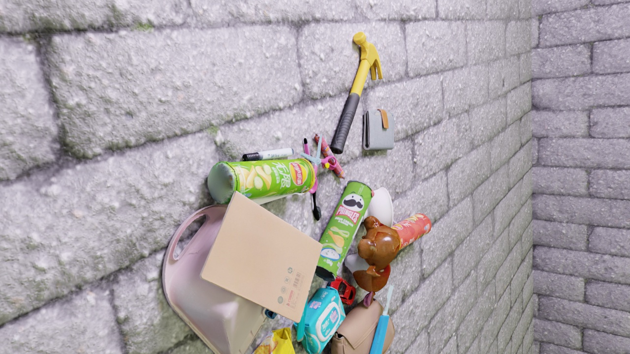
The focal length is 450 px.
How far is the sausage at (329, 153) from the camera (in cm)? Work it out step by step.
Edges: (315, 134), (341, 178)
Real size parallel to the image plane ≈ 11.7 cm
Size in the image = √((341 − 315)² + (178 − 134)²) = 51 px
Distance = focal length × real size ÷ size in the image = 450 × 11.7 ÷ 51 = 103.2 cm
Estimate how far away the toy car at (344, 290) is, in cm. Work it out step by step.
Edges: (335, 278), (353, 301)
Real size parallel to the image plane ≈ 7.0 cm
Size in the image = √((353 − 335)² + (301 − 278)²) = 29 px
Distance = focal length × real size ÷ size in the image = 450 × 7.0 ÷ 29 = 108.6 cm
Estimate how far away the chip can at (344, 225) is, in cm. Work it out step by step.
Edges: (362, 182), (318, 276)
Real size parallel to the image plane ≈ 23.8 cm
Size in the image = √((362 − 318)² + (276 − 182)²) = 104 px
Distance = focal length × real size ÷ size in the image = 450 × 23.8 ÷ 104 = 103.0 cm
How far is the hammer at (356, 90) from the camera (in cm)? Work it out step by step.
Edges: (364, 33), (338, 154)
Real size parallel to the image plane ≈ 29.5 cm
Size in the image = √((364 − 338)² + (154 − 33)²) = 124 px
Distance = focal length × real size ÷ size in the image = 450 × 29.5 ÷ 124 = 107.1 cm
